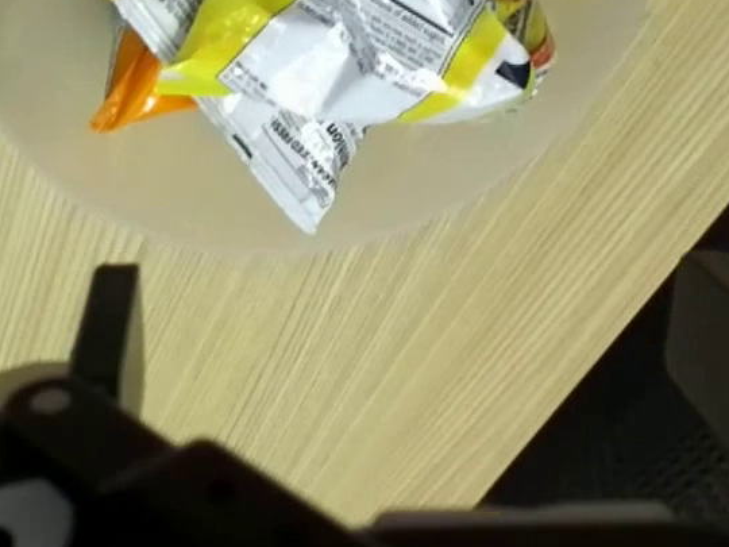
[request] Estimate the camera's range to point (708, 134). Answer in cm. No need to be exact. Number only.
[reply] 46
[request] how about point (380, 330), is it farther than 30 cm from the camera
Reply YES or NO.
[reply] YES
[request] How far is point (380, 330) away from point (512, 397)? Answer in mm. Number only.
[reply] 105
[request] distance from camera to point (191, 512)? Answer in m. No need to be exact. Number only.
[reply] 0.09
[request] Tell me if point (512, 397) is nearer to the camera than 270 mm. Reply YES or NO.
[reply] NO
